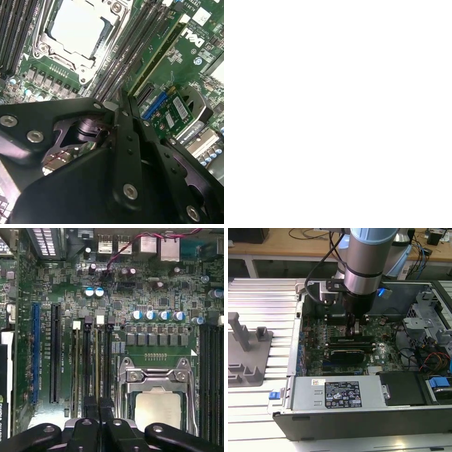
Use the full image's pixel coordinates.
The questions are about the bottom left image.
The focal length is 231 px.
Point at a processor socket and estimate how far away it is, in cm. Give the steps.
Pixel: (157, 403)
Opposite edges: (134, 409), (180, 408)
Size in pixels = √((180 − 134)² + (409 − 408)²) = 46 px
Physical size ≈ 4.3 cm
Depth = focal length × physical size ÷ size in pixels = 231 × 4.3 ÷ 46 = 21.6 cm
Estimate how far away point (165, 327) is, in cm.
22.2
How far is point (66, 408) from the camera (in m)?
0.214
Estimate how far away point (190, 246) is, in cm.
21.7
